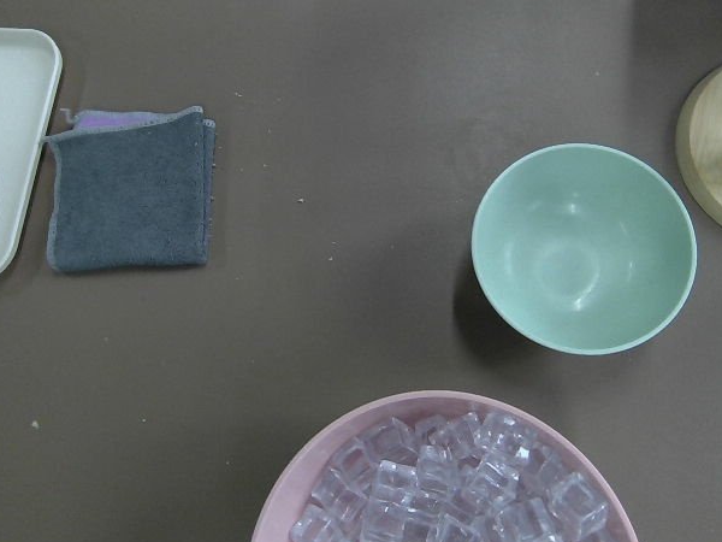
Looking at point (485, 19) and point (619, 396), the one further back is point (485, 19).
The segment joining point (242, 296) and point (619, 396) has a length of 27.5cm.
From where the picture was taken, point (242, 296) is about 41.8cm away.
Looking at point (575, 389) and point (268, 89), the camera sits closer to point (575, 389).
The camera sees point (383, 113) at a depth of 43.7cm.
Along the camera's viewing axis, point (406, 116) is 43.4cm out.
